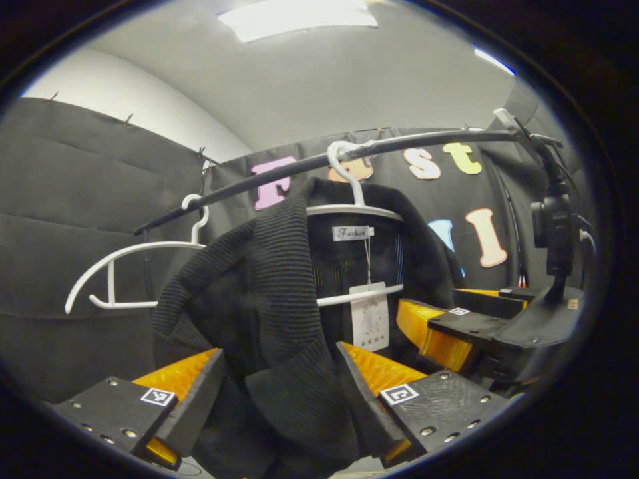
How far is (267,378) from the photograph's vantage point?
0.120 meters

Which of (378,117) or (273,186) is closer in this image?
(273,186)

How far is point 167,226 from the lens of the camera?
2.872 ft

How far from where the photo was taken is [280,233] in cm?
15.6

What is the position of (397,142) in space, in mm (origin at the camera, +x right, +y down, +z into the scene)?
(107, -139, 238)

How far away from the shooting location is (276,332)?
0.426 ft

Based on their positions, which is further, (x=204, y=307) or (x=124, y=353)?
(x=124, y=353)

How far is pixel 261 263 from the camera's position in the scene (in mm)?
152

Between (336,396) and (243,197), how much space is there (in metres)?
1.194

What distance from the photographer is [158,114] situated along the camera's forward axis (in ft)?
3.502

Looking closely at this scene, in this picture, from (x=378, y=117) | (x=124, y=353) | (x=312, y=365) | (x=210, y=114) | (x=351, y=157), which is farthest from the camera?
(x=378, y=117)

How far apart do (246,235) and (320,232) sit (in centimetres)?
7.9

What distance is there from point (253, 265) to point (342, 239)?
0.337 ft

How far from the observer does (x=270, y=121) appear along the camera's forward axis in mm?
2269

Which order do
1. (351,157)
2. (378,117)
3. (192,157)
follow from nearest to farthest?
(351,157), (192,157), (378,117)

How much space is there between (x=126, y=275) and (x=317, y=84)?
99.81 inches

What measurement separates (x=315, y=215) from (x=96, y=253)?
876mm

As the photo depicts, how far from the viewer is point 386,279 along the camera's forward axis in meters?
0.243

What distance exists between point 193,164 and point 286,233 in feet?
4.691

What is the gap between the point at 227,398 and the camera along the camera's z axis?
4.29 inches

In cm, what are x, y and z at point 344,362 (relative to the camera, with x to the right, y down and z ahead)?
(2.1, 9.1, 11.9)

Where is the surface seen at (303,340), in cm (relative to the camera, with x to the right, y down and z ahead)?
(-0.8, 7.4, 12.4)

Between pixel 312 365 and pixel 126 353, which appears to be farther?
pixel 126 353
